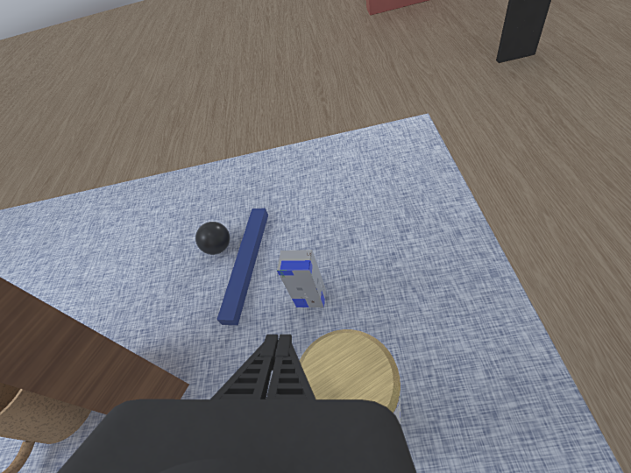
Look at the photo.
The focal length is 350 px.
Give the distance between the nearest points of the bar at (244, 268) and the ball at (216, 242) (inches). approx. 0.6 inches
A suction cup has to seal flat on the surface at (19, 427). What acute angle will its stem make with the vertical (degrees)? approx. 90°
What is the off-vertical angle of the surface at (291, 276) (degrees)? approx. 0°
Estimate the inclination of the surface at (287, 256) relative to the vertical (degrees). approx. 90°
